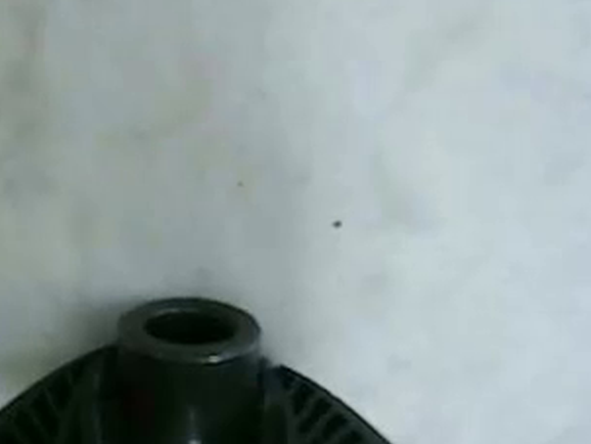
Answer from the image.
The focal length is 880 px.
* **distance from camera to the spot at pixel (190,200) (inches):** 4.4
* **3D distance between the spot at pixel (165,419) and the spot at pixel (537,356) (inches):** 2.1
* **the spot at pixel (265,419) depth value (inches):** 4.4
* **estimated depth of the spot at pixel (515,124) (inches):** 4.5
